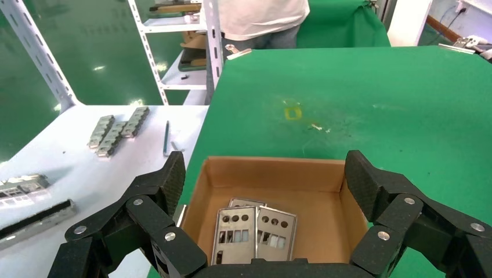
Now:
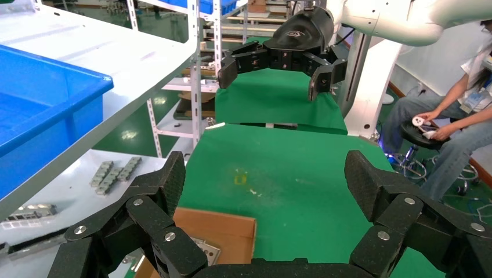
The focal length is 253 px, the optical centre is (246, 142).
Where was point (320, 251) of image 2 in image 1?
[455, 203]
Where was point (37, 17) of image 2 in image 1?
out of view
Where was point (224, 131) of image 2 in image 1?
[253, 59]
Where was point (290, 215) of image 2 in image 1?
[384, 153]
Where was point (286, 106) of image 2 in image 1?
[315, 34]
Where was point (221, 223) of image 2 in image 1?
[289, 174]
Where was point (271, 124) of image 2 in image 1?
hidden
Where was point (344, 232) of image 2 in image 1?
[481, 170]
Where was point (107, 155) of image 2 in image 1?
[105, 110]
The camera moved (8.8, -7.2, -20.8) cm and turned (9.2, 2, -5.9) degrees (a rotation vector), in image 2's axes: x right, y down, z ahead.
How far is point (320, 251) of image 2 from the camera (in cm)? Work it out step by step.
Same point in image 1: (455, 203)
Lens distortion: small
Corrected for the turn = (455, 203) rotated by (-9.2, -2, 5.9) degrees = (443, 268)
Shift in x = 443 - 320 = 123 px
Pixels from centre = 443 - 246 = 197 px
Depth = (focal length · move right - pixels from centre · move ahead) / shift = (253 · 8.8 - 197 · (-20.8)) / 123 = (2226.4 - (-4097.6)) / 123 = 6324 / 123 = 51.4 cm
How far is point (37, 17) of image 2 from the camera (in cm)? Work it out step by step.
Same point in image 1: out of view, so can't triangulate
Depth ≈ 67.5 cm
